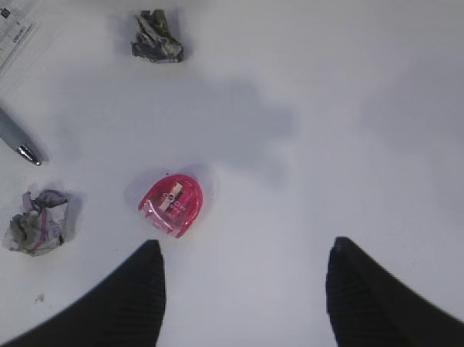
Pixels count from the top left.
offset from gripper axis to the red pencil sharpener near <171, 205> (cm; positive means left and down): (+5, +5)
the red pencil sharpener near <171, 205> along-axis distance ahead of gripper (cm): 12
